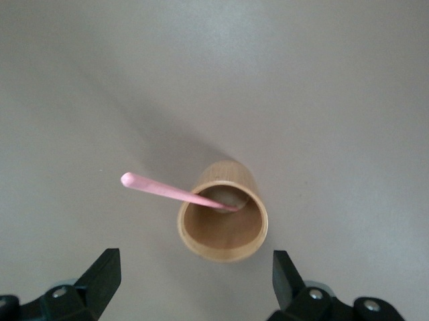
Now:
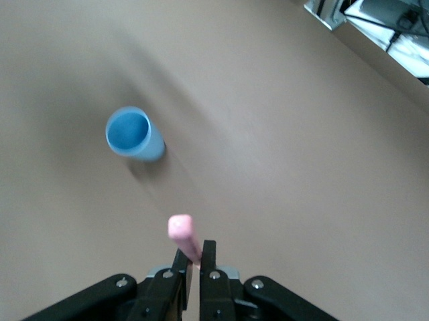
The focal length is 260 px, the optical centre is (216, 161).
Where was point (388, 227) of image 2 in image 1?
[382, 48]
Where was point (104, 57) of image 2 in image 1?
out of view
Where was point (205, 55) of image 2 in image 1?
out of view
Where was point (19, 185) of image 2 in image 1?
out of view
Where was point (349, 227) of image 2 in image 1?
[330, 49]
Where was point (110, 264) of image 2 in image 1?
[6, 104]
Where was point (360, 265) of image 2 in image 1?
[335, 100]
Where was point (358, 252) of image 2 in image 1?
[335, 83]
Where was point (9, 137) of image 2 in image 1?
out of view
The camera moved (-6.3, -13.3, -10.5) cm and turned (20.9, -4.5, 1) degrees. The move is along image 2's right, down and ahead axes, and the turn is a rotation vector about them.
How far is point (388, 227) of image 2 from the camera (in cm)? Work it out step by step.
Same point in image 1: (382, 48)
Lens distortion: small
With the camera's turn undone = (382, 48) rotated by (-20.9, 4.5, -1) degrees = (395, 143)
Shift in y = 143 − 227 = -84 px
Pixels from centre = 143 − 161 = -18 px
Depth = (focal length × move down − pixels from centre × move ahead) ÷ shift = (260 × (-13.3) − (-18) × (-10.5)) ÷ (-84) = (-3458 − 189) ÷ (-84) = -3647 ÷ (-84) = 43.4 cm
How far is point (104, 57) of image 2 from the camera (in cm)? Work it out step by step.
Same point in image 1: out of view, so can't triangulate
Estimated depth ≈ 58.3 cm
